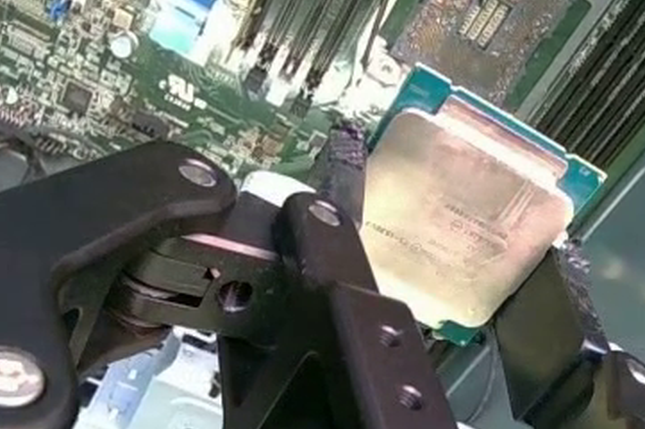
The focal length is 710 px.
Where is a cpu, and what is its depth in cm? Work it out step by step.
Position in the image: (472, 199)
Endpoints: (369, 158), (537, 263)
Apparent size = sqrt((537 - 369)**2 + (263 - 158)**2) = 198 px
Actual size ~ 4.2 cm
Distance = focal length * actual size / apparent size = 710 * 4.2 / 198 = 15.1 cm
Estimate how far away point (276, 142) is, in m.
0.307
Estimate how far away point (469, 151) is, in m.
0.138
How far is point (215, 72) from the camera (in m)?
0.292
